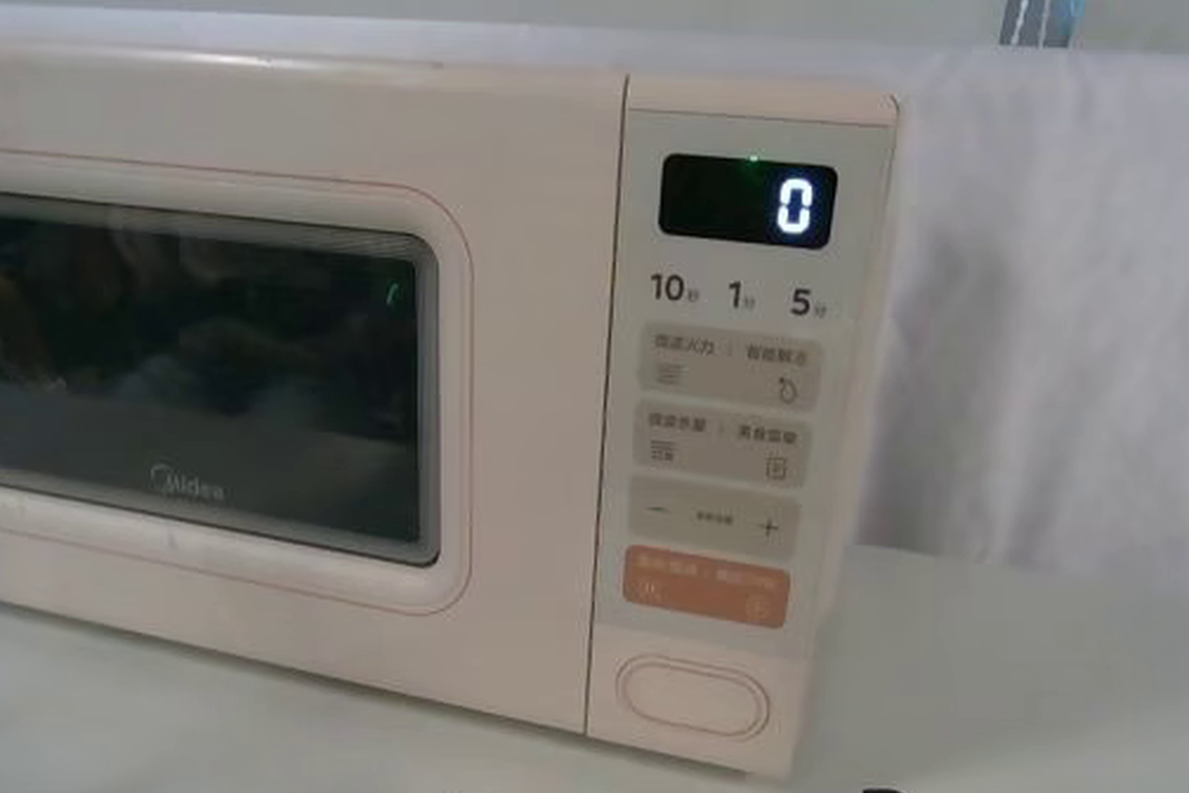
The orange key at <708, 586> is at a depth of 13 inches.
The maximum extent of the orange key at <708, 586> is roughly 2 inches.
